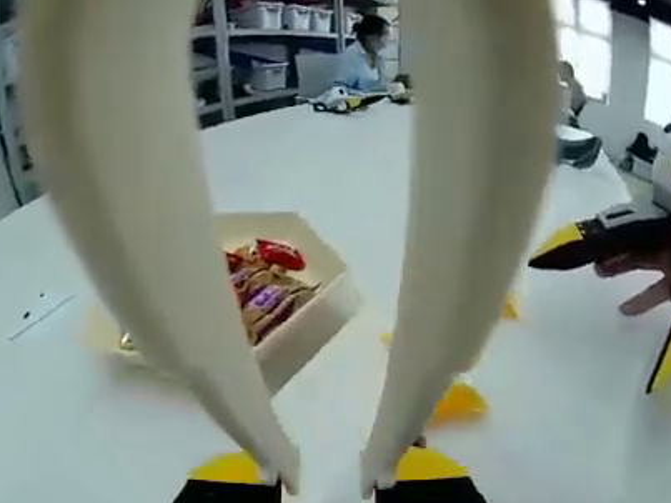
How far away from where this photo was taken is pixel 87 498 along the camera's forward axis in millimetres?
118

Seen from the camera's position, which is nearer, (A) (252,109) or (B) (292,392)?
(B) (292,392)

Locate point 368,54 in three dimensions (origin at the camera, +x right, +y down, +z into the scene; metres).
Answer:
(0.220, -1.297, 2.037)

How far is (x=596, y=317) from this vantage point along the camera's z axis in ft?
0.79

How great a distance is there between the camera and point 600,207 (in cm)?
46.0

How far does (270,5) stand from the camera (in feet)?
7.49

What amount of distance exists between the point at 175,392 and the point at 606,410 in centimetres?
28.2

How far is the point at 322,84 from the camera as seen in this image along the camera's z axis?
7.629 ft

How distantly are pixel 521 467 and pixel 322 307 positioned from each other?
16.3 centimetres

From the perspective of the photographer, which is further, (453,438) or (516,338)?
(516,338)

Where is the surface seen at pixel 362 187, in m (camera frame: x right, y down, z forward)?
(0.037, -0.089, 0.479)

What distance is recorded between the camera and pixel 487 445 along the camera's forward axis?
0.511ft

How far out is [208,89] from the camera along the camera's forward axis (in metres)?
2.30

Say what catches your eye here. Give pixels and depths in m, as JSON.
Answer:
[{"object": "beige tray", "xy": [317, 313], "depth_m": 0.235}, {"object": "yellow packet", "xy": [458, 400], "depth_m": 0.169}]

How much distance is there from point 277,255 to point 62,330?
209 millimetres

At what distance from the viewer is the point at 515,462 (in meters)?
0.14

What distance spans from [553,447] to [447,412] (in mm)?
72
